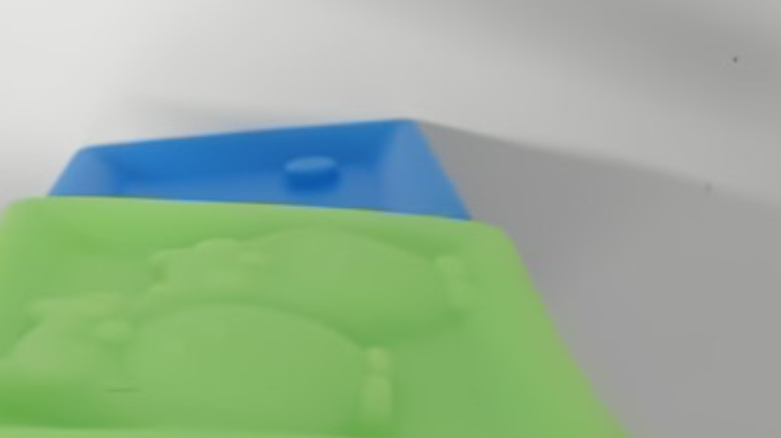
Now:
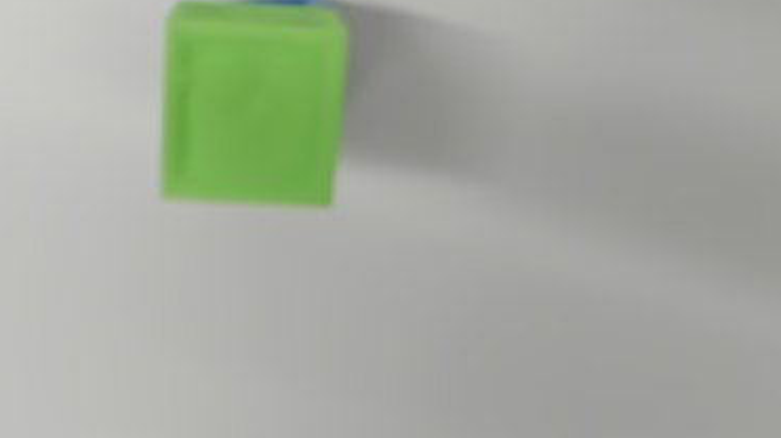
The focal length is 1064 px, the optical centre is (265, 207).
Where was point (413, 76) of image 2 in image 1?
[643, 302]
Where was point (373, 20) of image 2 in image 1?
[551, 171]
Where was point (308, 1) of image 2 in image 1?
[391, 127]
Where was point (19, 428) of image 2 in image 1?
out of view
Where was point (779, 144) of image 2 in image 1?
out of view
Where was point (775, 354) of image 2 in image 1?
out of view
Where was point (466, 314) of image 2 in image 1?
out of view
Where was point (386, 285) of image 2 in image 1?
out of view
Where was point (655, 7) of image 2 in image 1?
out of view
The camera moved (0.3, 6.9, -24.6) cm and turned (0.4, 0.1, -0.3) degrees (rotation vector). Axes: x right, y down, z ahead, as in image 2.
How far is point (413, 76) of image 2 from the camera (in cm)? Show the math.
Match in image 1: (643, 302)
Lens distortion: small
With the camera's turn undone = (643, 302) rotated by (-0.4, -0.1, 0.3) degrees = (641, 311)
Shift in y = 311 - 76 = 235 px
Pixels from centre = 311 - 207 = 104 px
Depth = (focal length × move down - pixels from centre × move ahead) / shift = (1064 × 6.9 - 104 × (-24.6)) / 235 = (7341.6 - (-2558.4)) / 235 = 9900 / 235 = 42.1 cm
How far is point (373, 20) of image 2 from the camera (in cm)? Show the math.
Match in image 1: (551, 171)
Lens distortion: small
With the camera's turn undone = (551, 171) rotated by (-0.4, -0.1, 0.3) degrees = (549, 180)
Shift in x = 549 - 373 = 176 px
Pixels from centre = 549 - 265 = 284 px
Depth = (focal length × move right - pixels from centre × move ahead) / shift = (1064 × 0.3 - 284 × (-24.6)) / 176 = (319.2 - (-6986.4)) / 176 = 7305.6 / 176 = 41.5 cm
